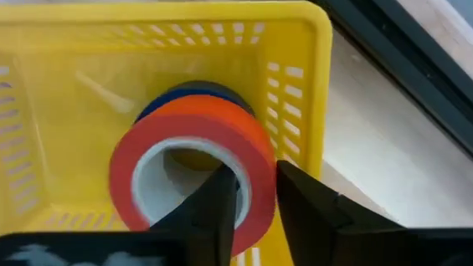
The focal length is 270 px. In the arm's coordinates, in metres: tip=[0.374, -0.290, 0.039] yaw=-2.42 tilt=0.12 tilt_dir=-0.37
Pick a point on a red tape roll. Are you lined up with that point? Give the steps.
Red tape roll: at (221, 122)
Going straight down, the gripper lands at: (262, 176)
Gap right in the picture ~ -0.014 m
Gap up in the picture ~ 0.025 m
Picture right, in the arm's axes = (cos(yaw), sin(yaw)) = (cos(-2.42), sin(-2.42)) = (-0.751, -0.661)
Picture up, in the arm's axes = (-sin(yaw), cos(yaw)) = (0.661, -0.751)
Move = gap right * picture right + gap up * picture up = -0.014 * (-0.751, -0.661) + 0.025 * (0.661, -0.751) = (0.027, -0.010) m
New position = tip + move = (0.374, -0.290) + (0.027, -0.010) = (0.401, -0.300) m
Length of the move = sqrt(0.027**2 + (-0.010)**2) = 0.029 m
Lined up (within 0.02 m)? 0.029 >= 0.02, so no
